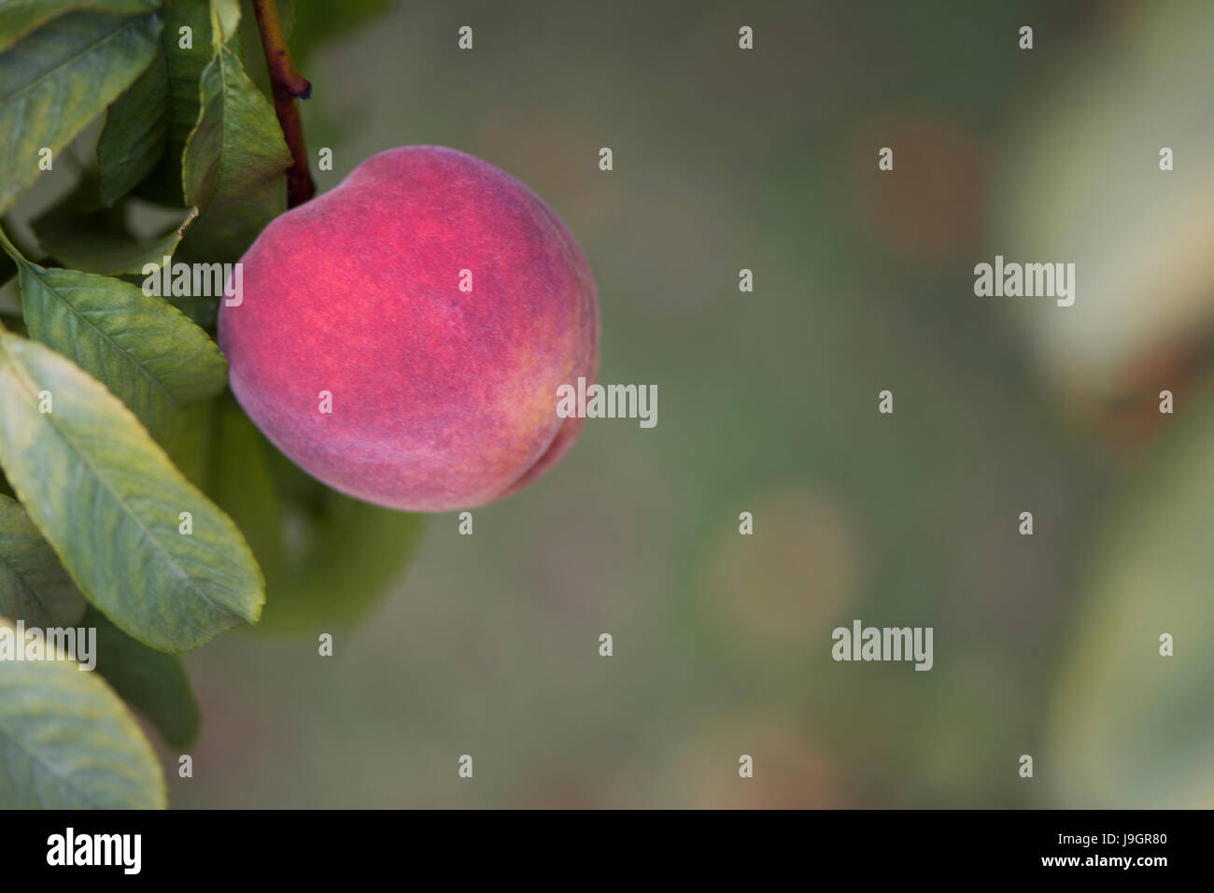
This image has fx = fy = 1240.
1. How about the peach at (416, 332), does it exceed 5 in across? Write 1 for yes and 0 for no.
0
